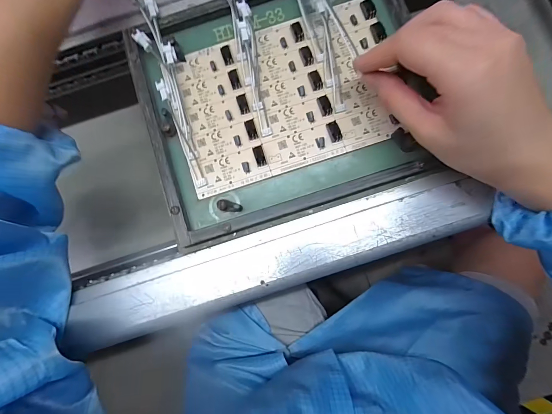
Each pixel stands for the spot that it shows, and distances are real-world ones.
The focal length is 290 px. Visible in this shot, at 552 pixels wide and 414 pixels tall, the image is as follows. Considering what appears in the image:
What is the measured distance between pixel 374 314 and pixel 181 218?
1.150 feet

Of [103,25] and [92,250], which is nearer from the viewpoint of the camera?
[103,25]

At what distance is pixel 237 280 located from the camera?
0.736ft

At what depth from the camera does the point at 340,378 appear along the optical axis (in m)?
0.28

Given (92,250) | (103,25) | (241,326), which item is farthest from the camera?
(241,326)

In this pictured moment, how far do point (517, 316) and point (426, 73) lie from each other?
0.48m

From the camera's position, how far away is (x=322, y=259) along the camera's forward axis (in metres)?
0.23

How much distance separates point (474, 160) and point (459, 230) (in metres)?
0.06

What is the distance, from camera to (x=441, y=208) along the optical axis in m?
0.23

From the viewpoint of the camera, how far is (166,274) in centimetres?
22.8

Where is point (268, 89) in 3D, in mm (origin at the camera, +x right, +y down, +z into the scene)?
(-7, -103, 253)

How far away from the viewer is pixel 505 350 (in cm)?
44.3

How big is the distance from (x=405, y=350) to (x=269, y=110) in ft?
1.23

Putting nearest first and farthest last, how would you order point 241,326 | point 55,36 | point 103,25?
point 55,36 < point 103,25 < point 241,326

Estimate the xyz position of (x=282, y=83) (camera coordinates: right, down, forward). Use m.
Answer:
(0.005, -0.108, 0.254)

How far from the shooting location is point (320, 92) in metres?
0.25

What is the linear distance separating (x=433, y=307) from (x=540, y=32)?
387 millimetres

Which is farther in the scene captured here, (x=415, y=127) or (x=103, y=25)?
(x=103, y=25)

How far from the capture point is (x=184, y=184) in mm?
246

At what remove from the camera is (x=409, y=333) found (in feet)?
1.42

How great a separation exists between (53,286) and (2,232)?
5.5 centimetres

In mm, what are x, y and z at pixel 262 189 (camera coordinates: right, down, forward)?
(-12, -15, 245)

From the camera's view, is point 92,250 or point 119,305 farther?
point 92,250
